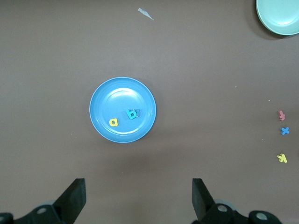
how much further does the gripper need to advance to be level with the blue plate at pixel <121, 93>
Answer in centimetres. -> 39.3
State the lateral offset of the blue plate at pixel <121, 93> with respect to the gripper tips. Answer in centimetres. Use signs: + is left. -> 7.9
